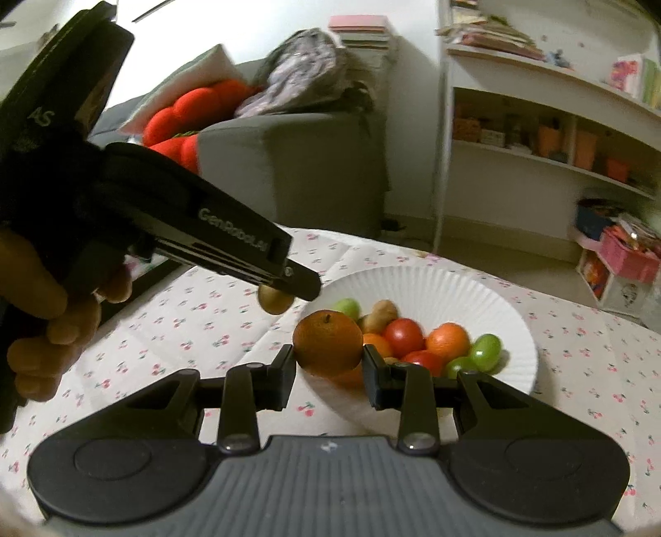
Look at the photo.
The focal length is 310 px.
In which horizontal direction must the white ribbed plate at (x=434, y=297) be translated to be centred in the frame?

left

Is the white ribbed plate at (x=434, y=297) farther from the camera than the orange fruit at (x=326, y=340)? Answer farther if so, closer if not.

farther

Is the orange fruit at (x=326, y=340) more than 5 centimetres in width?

no

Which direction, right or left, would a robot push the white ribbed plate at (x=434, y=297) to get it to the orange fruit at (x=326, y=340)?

left

